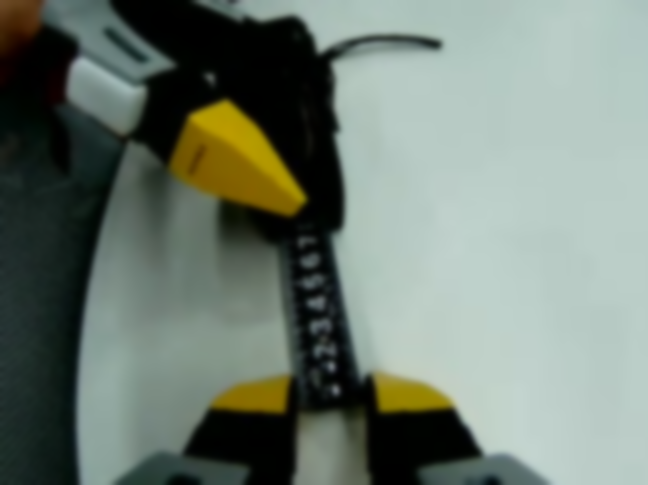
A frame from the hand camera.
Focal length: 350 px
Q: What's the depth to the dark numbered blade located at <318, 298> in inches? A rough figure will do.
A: 5 in.
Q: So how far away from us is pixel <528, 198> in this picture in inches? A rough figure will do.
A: 6 in.
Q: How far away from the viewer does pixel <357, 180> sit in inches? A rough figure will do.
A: 7 in.
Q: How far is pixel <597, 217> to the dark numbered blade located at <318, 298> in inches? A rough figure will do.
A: 6 in.
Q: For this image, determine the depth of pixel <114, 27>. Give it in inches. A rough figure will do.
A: 4 in.
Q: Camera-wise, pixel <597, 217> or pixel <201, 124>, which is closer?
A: Pixel <201, 124>.
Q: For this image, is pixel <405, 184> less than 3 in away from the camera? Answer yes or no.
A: No.
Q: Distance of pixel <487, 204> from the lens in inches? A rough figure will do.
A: 6 in.
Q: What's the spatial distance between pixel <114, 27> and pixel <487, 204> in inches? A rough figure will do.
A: 7 in.
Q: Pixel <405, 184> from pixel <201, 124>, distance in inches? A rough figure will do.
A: 4 in.
